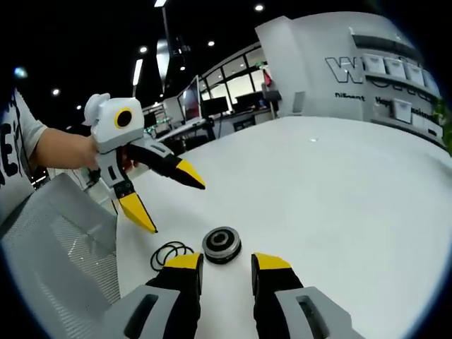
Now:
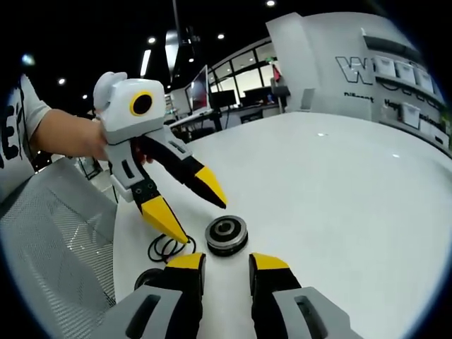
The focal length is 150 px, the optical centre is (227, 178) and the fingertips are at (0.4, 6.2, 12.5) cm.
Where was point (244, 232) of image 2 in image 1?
[237, 242]
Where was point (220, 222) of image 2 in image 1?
[215, 234]
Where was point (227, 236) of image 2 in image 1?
[221, 246]
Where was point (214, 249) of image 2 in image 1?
[210, 258]
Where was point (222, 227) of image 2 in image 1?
[217, 237]
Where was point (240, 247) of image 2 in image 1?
[234, 255]
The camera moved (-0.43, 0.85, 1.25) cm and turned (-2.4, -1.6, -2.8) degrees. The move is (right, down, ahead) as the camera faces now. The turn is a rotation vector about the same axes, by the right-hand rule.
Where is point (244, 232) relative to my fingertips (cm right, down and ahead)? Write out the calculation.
Match in image 1: (237, 242)
Lens distortion: small
With the camera's turn undone = (237, 242) rotated by (2.4, 1.6, 2.8) degrees = (238, 235)
Parallax in x = 238 − 244 = -6 px, too small to triangulate
Depth by eye ≈ 13.3 cm
Right of the camera ≈ 1.5 cm
Down from the camera ≈ 5.0 cm
From the fingertips = (right, down, depth) − fingertips = (1.5, 5.0, 13.3) − (0.4, 6.2, 12.5) = (1.1, -1.2, 0.8) cm
Would the fingertips close on that exact spot? maybe
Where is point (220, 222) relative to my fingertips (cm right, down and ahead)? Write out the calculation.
Match in image 1: (215, 234)
Lens distortion: small
With the camera's turn undone = (215, 234) rotated by (2.4, 1.6, 2.8) degrees = (217, 226)
Parallax in y = 226 − 222 = 4 px, too small to triangulate
Depth by eye ≈ 14.7 cm
Right of the camera ≈ -0.7 cm
Down from the camera ≈ 4.5 cm
From the fingertips = (right, down, depth) − fingertips = (-0.7, 4.5, 14.7) − (0.4, 6.2, 12.5) = (-1.1, -1.7, 2.2) cm
Would the fingertips close on that exact spot? no
